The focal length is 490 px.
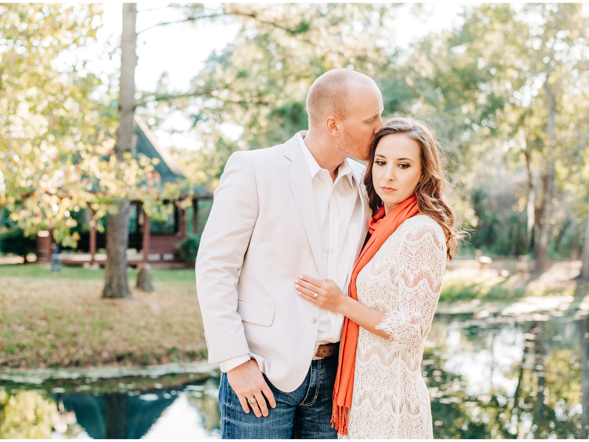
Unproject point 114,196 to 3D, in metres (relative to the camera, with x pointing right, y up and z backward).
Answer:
(-3.00, 0.40, -8.10)

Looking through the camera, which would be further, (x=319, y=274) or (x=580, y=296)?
(x=580, y=296)

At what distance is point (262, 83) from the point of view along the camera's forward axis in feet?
35.4

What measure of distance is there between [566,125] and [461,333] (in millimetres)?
12081

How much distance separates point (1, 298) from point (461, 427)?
9.06m

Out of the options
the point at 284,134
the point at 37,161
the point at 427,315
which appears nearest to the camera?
the point at 427,315

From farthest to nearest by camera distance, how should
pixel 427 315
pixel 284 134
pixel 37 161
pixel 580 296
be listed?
pixel 580 296
pixel 284 134
pixel 37 161
pixel 427 315

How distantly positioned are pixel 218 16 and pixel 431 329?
861 cm

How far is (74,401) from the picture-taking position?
256 inches

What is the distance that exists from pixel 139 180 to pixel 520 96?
54.2 ft

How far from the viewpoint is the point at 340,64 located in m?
10.4

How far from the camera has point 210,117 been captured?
1113 cm

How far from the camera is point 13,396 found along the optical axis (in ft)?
21.6

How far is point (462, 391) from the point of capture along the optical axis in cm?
737

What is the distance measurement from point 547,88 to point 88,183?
17.0 m

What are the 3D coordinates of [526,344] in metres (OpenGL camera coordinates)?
(4.76, -2.53, -10.23)

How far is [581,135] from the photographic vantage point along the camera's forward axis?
17179 mm

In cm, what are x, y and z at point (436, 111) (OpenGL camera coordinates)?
(345, 265, -1203)

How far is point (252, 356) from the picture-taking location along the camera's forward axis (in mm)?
2140

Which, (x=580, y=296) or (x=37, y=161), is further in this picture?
(x=580, y=296)

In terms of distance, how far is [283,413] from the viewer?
2222mm

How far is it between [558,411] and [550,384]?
1.20 meters

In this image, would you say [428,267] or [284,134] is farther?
[284,134]
